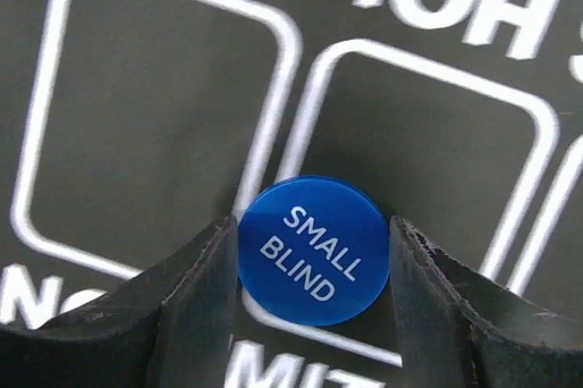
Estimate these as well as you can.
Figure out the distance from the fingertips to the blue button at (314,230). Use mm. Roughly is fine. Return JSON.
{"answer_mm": 13}
